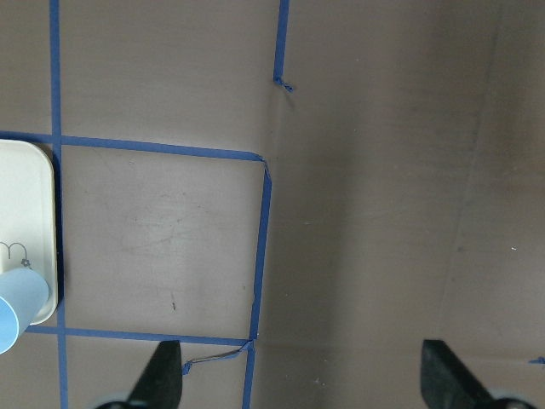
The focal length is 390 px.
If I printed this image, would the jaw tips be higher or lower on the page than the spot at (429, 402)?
higher
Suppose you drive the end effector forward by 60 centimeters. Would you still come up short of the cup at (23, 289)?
nope
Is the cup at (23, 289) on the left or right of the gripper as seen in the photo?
left
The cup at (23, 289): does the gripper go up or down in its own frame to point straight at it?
down
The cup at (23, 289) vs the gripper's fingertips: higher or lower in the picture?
higher
